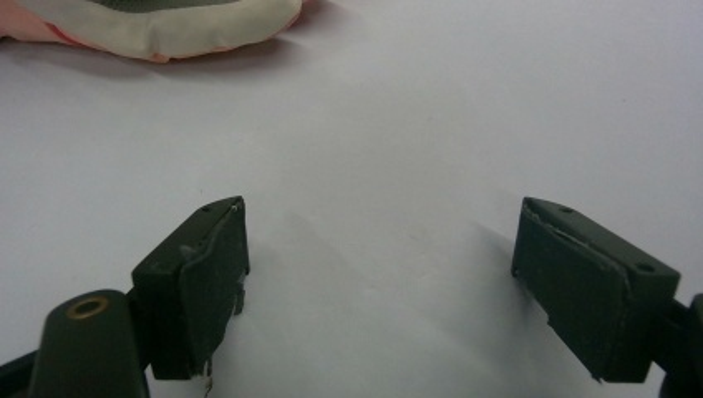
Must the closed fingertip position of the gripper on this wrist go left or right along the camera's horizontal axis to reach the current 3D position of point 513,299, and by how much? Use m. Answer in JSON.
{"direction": "right", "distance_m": 0.039}

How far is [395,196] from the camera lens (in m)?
0.121

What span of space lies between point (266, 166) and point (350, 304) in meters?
0.055

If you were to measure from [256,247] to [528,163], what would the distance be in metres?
0.098

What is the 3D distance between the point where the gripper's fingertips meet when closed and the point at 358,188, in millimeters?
15

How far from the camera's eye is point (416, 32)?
16.2cm

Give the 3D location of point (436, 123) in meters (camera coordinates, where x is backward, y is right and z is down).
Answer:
(-0.136, 0.032, -0.028)

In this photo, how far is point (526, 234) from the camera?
8.7cm

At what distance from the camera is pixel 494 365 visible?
0.097m

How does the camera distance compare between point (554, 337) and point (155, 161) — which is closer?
point (554, 337)

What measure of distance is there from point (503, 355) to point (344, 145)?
0.083 metres

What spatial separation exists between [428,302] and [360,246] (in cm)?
2.6

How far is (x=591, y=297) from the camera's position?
0.217ft

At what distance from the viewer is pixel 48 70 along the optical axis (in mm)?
145

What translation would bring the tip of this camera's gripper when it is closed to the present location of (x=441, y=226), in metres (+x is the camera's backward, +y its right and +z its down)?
(-0.004, 0.020, 0.002)

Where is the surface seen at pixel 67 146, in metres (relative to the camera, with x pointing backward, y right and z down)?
(-0.128, -0.102, -0.019)

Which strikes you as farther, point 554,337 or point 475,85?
point 475,85

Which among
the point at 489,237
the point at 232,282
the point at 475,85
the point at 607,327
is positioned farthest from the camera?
the point at 475,85

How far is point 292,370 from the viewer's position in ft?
0.315

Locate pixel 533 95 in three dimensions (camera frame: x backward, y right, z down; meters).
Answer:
(-0.144, 0.073, -0.042)

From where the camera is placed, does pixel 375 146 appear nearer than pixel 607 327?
No

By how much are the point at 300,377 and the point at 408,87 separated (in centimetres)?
11.1

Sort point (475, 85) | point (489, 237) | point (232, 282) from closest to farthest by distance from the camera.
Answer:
point (232, 282)
point (489, 237)
point (475, 85)

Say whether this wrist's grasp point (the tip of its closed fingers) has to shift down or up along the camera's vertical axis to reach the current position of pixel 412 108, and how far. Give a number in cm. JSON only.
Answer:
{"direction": "up", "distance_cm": 4.1}

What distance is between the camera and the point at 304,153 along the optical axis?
0.420 ft

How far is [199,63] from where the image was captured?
148 mm

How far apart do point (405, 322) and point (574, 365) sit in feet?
0.152
